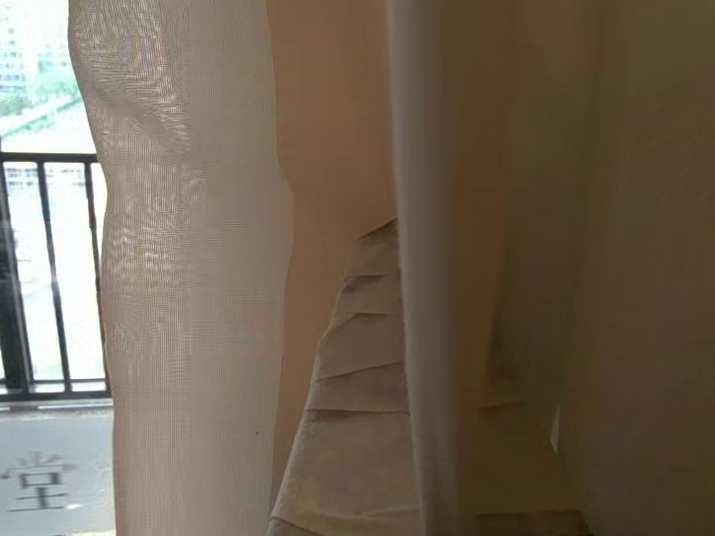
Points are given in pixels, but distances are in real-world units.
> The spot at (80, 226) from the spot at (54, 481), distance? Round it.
74 centimeters
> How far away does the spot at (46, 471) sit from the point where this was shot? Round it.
179 centimeters
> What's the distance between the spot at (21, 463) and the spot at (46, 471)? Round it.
7 centimeters
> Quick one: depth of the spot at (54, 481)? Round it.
181 centimeters
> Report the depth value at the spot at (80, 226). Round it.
170 centimeters
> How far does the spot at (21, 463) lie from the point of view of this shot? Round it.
177 centimeters
